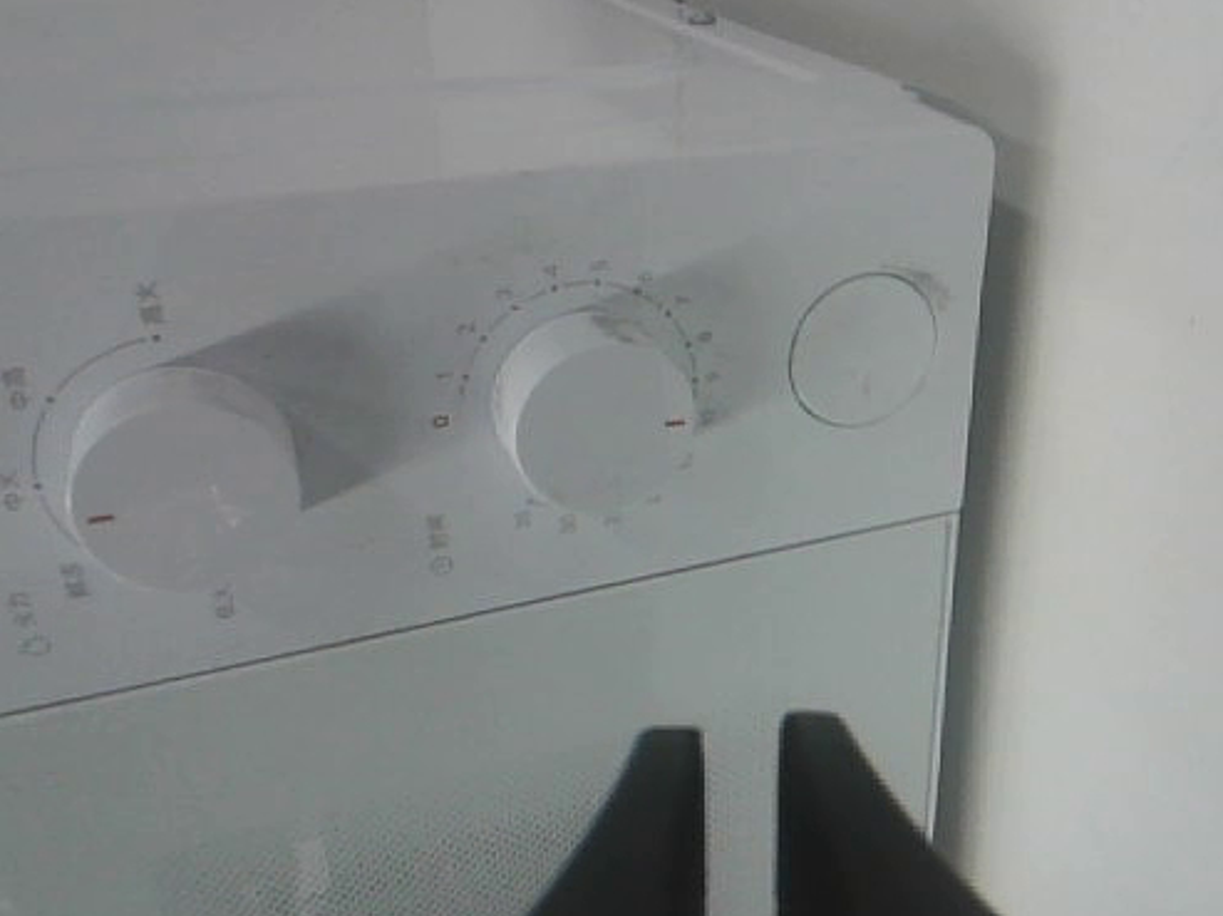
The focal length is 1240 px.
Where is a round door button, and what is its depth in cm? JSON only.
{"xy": [869, 336], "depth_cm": 26.6}
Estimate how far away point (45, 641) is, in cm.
22.9
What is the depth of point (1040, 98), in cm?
26.9
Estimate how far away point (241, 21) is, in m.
0.380
